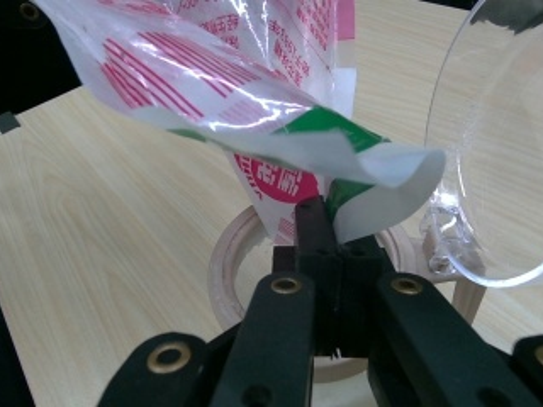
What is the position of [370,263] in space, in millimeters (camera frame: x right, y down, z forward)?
(21, 13, 77)

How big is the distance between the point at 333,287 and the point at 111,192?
0.299 m

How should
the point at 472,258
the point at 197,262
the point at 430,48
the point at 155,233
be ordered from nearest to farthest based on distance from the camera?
1. the point at 472,258
2. the point at 197,262
3. the point at 155,233
4. the point at 430,48

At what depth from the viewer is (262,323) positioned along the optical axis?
2.44 inches

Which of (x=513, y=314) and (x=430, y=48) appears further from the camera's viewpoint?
(x=430, y=48)

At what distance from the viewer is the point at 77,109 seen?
1.467ft

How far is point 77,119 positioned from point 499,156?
0.437 m

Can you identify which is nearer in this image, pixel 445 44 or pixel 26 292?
pixel 26 292

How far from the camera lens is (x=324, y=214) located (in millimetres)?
97

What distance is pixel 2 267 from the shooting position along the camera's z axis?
29.2 cm

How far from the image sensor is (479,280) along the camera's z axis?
9.8cm

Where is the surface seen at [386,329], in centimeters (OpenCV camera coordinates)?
(2.1, 2.3, 6.7)

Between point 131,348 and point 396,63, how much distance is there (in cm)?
37.7

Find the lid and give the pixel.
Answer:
(535, 134)

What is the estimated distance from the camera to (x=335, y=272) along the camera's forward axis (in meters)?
0.077

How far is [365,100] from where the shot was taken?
0.365 metres

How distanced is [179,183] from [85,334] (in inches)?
5.38

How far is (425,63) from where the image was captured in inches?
15.62
